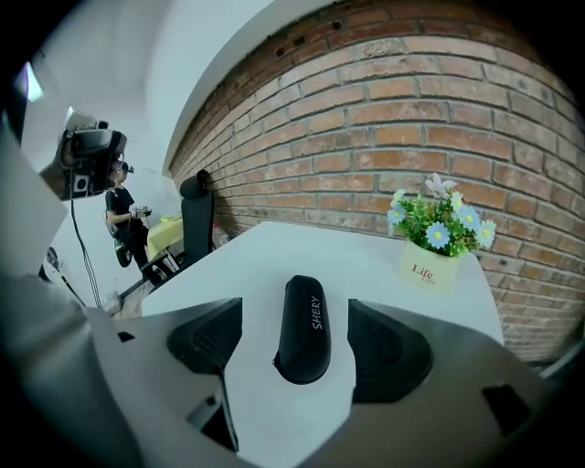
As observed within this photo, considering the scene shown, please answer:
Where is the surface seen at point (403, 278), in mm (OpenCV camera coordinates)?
(229, 92, 235)

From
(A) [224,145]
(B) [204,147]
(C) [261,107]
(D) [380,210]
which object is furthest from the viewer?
(B) [204,147]

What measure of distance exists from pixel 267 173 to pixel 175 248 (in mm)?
2366

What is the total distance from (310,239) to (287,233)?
4.18 inches

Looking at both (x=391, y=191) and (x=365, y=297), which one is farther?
(x=391, y=191)

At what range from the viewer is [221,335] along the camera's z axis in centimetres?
6.0

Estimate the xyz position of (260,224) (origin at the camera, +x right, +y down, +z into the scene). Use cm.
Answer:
(-16.0, -4.7, 65.8)

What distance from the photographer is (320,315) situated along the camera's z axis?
161 mm

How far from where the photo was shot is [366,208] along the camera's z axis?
37.2 cm

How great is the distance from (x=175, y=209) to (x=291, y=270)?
2.414 meters

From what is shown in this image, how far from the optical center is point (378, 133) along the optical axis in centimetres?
26.1

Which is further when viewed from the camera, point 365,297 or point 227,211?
point 227,211

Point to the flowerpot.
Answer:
[427,268]

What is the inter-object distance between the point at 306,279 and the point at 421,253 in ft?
0.679

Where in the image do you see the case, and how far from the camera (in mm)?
(303,330), 139 mm

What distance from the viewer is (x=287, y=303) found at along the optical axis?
0.190 m

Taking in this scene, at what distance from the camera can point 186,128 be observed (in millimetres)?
702

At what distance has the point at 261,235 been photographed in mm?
547

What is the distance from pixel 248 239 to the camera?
54.3cm

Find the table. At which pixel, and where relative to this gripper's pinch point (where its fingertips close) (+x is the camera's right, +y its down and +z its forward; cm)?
(266, 242), offset (-8.9, -2.2, 38.4)
